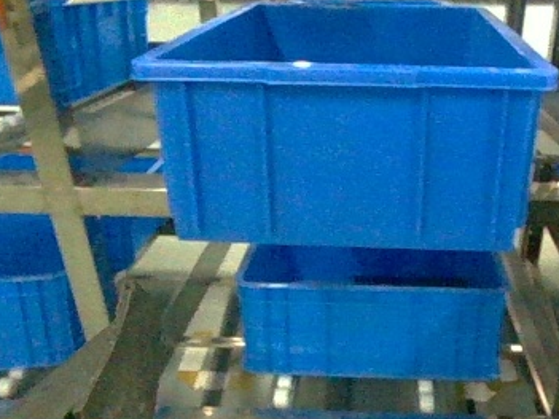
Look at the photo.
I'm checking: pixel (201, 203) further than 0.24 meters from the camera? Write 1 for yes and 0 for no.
1

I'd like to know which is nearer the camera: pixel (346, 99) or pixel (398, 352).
pixel (346, 99)

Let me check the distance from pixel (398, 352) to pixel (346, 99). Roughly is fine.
approximately 0.61 meters

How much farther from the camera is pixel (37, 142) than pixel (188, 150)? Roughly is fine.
approximately 0.17 meters

